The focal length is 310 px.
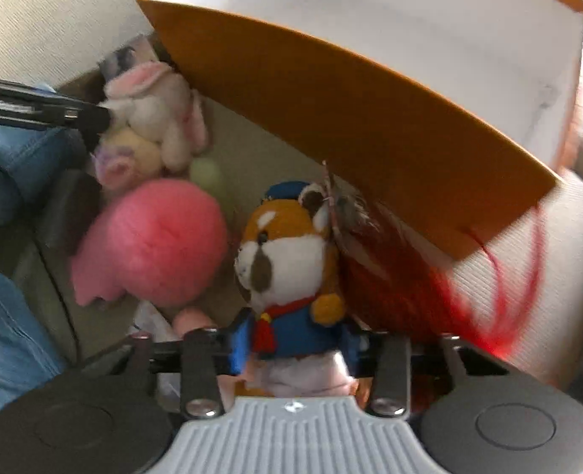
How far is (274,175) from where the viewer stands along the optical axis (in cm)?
22.5

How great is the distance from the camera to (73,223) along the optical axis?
0.203 m

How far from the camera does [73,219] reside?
0.203 meters

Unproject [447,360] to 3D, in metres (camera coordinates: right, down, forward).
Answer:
(0.041, 0.032, 0.071)

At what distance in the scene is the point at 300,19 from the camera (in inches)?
10.71

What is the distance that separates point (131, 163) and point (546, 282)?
289 mm

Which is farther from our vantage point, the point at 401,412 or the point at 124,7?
the point at 124,7

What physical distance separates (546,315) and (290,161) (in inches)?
8.26

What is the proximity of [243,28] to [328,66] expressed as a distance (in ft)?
0.167

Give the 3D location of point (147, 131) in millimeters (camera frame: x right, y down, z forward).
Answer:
(-100, -73, 194)

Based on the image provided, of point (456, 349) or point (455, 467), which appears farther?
point (456, 349)

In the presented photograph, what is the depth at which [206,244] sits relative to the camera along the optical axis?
18.3 cm

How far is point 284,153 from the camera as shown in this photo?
22.8 cm

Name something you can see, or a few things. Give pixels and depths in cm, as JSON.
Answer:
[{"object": "round pink plush", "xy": [153, 243], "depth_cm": 16.7}, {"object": "plush raccoon", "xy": [288, 251], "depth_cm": 12.3}]

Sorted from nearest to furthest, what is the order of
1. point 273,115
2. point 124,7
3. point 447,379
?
point 447,379 → point 273,115 → point 124,7

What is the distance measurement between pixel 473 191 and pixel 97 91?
31.3 cm

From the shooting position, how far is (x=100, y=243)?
0.635 ft

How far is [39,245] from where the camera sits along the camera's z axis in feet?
0.794
